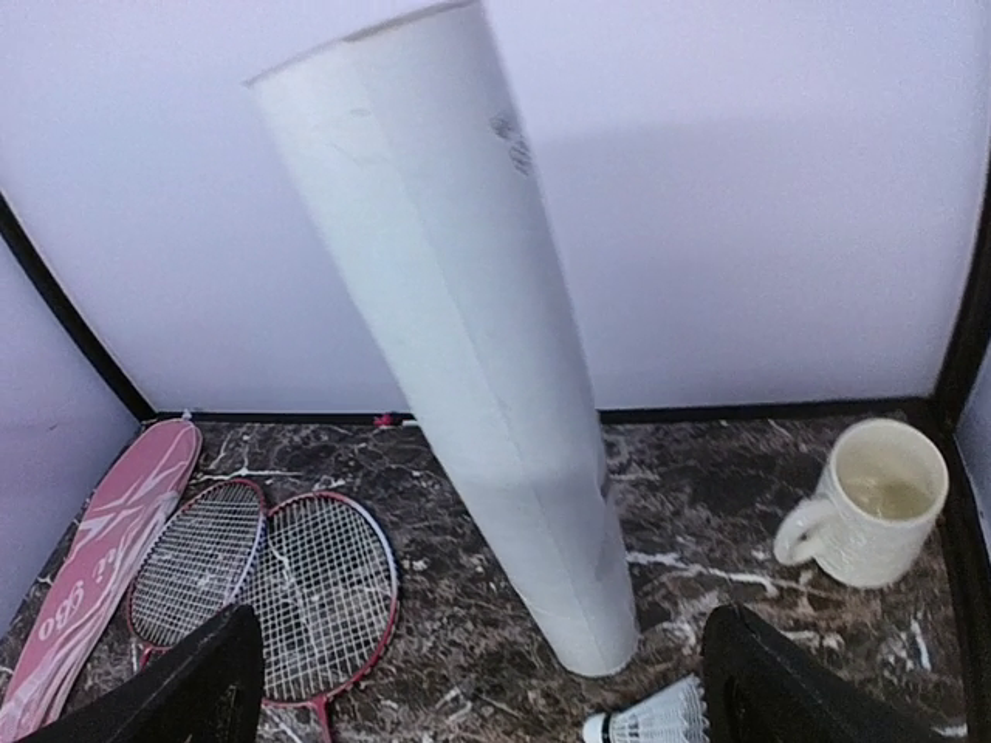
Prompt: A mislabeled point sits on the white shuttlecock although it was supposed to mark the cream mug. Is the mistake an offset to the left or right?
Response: left

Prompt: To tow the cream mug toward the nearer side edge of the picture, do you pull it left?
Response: no

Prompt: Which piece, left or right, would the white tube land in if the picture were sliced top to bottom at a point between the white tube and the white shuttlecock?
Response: left

